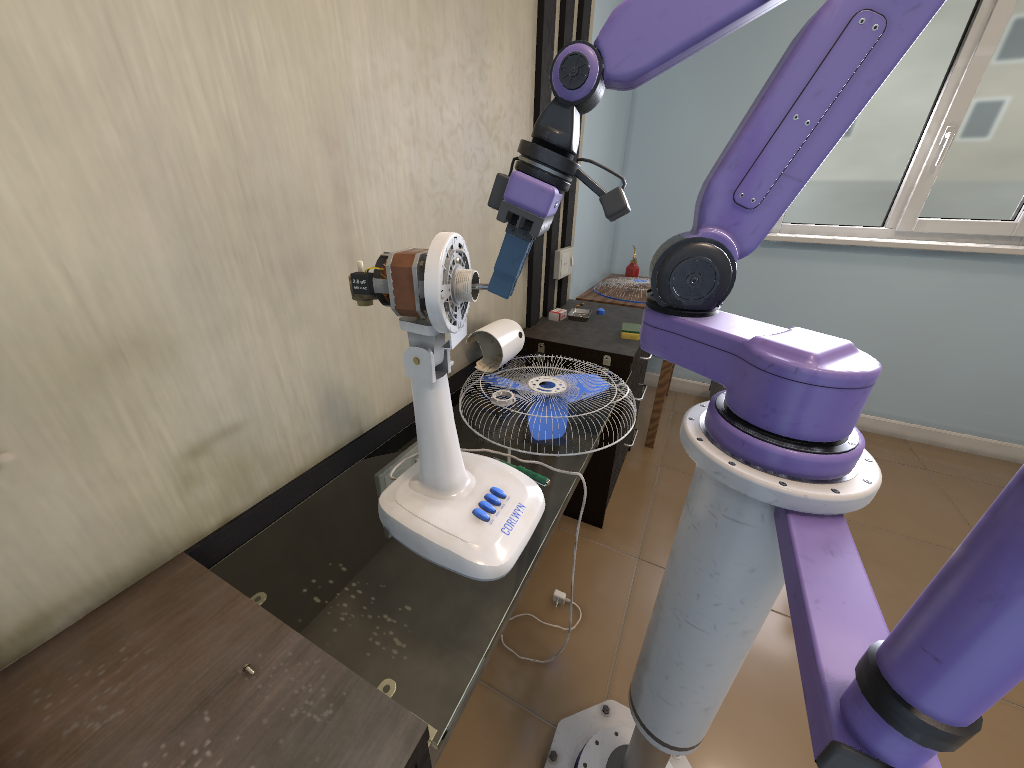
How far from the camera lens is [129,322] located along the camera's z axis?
414 millimetres

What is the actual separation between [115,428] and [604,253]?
2.287 metres

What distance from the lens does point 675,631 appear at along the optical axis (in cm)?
46.9

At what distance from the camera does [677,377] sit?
2.574 meters

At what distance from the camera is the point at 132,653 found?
15.76 inches

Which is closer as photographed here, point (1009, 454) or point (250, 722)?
point (250, 722)

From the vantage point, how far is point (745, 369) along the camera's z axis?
1.112ft

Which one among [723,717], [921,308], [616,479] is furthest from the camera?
[921,308]

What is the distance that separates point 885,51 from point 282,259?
678mm

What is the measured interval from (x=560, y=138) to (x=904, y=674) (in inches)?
17.35

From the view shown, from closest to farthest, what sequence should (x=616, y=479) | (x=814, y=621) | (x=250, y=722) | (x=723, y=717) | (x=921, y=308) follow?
(x=814, y=621)
(x=250, y=722)
(x=723, y=717)
(x=616, y=479)
(x=921, y=308)

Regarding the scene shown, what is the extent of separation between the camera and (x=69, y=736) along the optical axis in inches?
13.35

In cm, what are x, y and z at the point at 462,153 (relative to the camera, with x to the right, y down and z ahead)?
(-11.3, -52.8, 86.3)

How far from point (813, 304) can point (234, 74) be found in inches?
101.79

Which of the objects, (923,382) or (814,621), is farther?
(923,382)

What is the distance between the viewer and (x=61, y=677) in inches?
14.94

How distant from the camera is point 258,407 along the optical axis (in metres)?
0.564

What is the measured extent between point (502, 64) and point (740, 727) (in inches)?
69.36

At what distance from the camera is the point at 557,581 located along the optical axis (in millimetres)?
1305

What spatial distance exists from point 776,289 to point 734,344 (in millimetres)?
2258

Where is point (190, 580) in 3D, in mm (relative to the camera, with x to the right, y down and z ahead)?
(-406, 248, 476)

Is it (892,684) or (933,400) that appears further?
(933,400)

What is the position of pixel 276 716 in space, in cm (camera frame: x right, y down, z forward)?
(-22.2, 31.3, 35.5)
